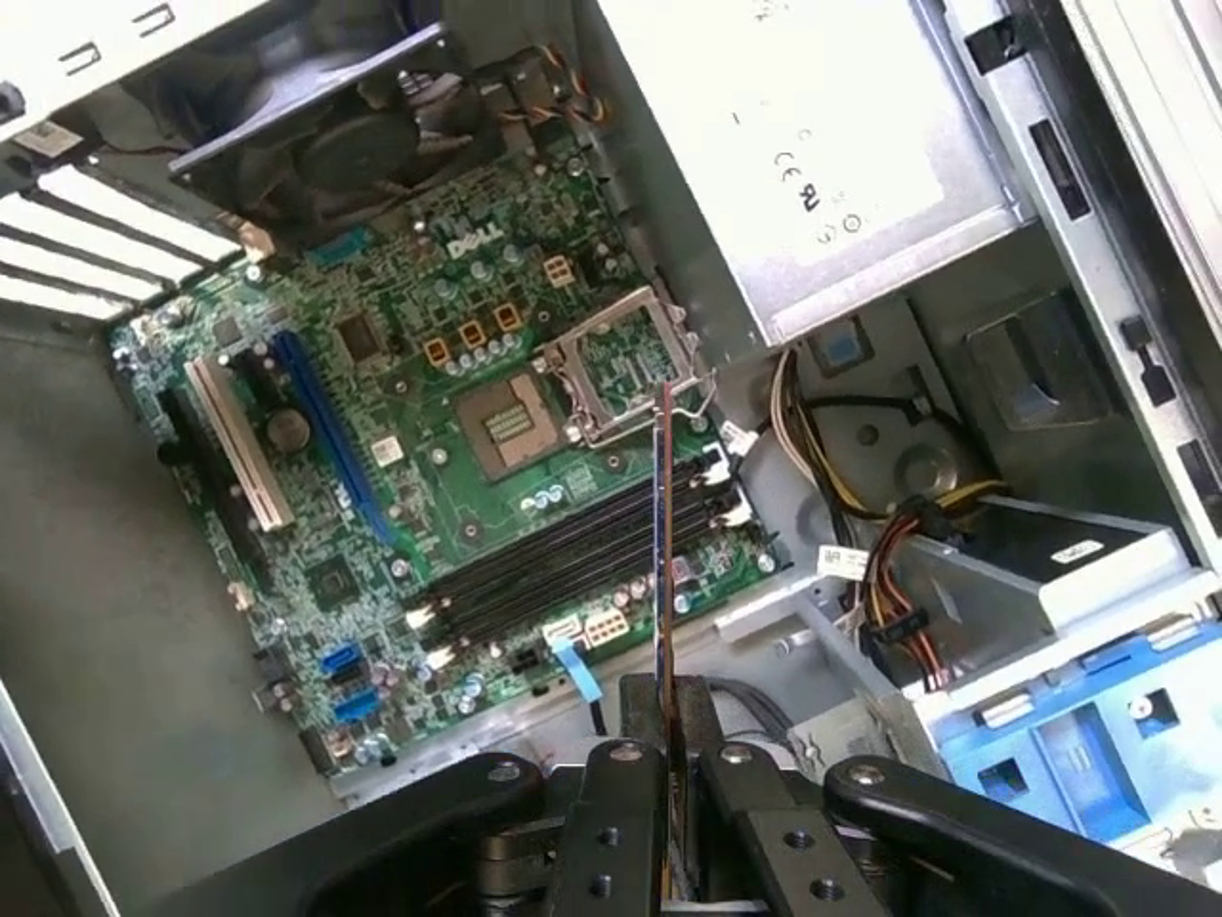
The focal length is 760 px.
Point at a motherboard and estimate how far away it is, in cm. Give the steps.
Pixel: (401, 421)
Edges: (217, 553), (695, 350)
Size in pixels = √((695 − 217)² + (553 − 350)²) = 519 px
Actual size ≈ 24.8 cm
Distance from the camera = focal length × actual size / size in pixels = 760 × 24.8 / 519 = 36.3 cm
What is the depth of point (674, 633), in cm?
36.8
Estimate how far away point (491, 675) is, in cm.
36.0
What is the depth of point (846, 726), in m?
0.311
